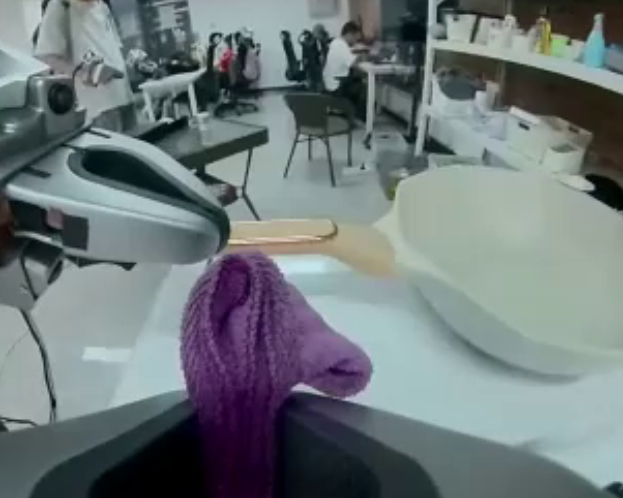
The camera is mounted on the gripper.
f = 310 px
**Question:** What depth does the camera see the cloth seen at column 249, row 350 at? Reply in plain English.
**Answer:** Looking through the camera, the cloth seen at column 249, row 350 is about 8.8 centimetres away.

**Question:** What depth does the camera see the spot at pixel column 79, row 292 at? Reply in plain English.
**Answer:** Looking through the camera, the spot at pixel column 79, row 292 is about 156.4 centimetres away.

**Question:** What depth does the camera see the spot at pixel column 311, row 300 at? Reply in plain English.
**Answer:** Looking through the camera, the spot at pixel column 311, row 300 is about 34.2 centimetres away.

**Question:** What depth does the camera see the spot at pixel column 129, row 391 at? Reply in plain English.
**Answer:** Looking through the camera, the spot at pixel column 129, row 391 is about 24.0 centimetres away.

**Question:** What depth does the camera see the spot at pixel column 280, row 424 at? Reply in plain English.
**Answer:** Looking through the camera, the spot at pixel column 280, row 424 is about 8.7 centimetres away.

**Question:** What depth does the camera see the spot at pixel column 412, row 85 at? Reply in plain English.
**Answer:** Looking through the camera, the spot at pixel column 412, row 85 is about 268.1 centimetres away.

